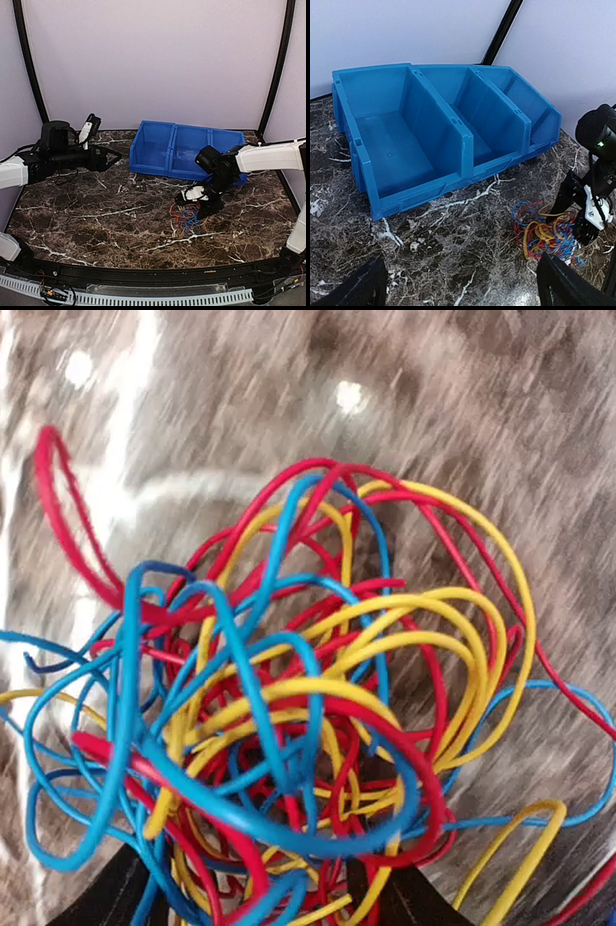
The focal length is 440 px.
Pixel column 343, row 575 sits 0.103 meters from the camera.
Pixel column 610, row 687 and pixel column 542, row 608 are 0.042 meters apart.
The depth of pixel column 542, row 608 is 0.121 meters.
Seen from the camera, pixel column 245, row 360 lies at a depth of 0.108 meters.
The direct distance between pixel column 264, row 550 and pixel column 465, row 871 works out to 0.121 meters.
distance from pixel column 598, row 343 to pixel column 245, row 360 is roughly 0.131 meters
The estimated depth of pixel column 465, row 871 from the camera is 0.125 meters.
